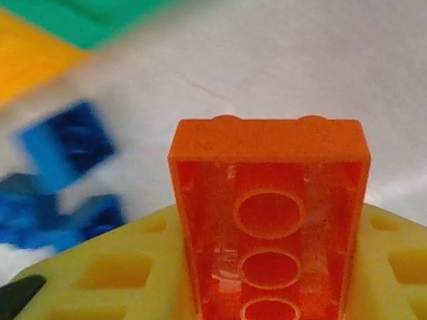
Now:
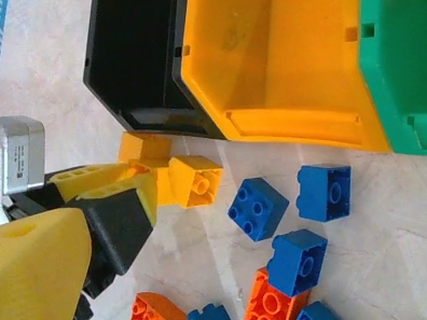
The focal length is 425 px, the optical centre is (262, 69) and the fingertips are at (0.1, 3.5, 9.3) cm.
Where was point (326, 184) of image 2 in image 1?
[54, 138]
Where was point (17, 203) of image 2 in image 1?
out of view
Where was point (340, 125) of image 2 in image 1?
[8, 60]
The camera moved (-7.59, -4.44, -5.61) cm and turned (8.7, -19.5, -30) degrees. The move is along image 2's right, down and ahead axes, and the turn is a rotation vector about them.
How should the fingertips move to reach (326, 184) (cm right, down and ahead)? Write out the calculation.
Same point in image 1: (54, 138)
Lens distortion: small
Corrected for the turn = (54, 138) rotated by (-8.7, 19.5, 30) degrees = (184, 123)
Disparity in x = 184 - 326 = -142 px
Pixels from centre = 184 - 262 = -78 px
Depth = (focal length * move right - pixels from centre * move ahead) / disparity = (425 * (-7.59) - (-78) * (-5.61)) / (-142) = (-3225.75 - 437.58) / (-142) = -3663.33 / (-142) = 25.8 cm
Right of the camera = (x - centre x) * depth / focal length = (326 - 262) * 25.8 / 425 = 3.9 cm
Down from the camera = (y - centre y) * depth / focal length = (184 - 69) * 25.8 / 425 = 7.0 cm
From the fingertips = (right, down, depth) - fingertips = (3.9, 7.0, 25.8) - (0.1, 3.5, 9.3) = (3.8, 3.5, 16.5) cm
Would closing now pinch that exact spot? no
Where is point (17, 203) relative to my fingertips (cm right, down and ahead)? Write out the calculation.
Same point in image 1: out of view, so can't triangulate
Depth by eye ≈ 25.3 cm
Right of the camera ≈ -14.7 cm
Down from the camera ≈ 8.1 cm
From the fingertips = (right, down, depth) - fingertips = (-14.7, 8.1, 25.3) - (0.1, 3.5, 9.3) = (-14.8, 4.6, 16.0) cm
Would closing now pinch that exact spot? no
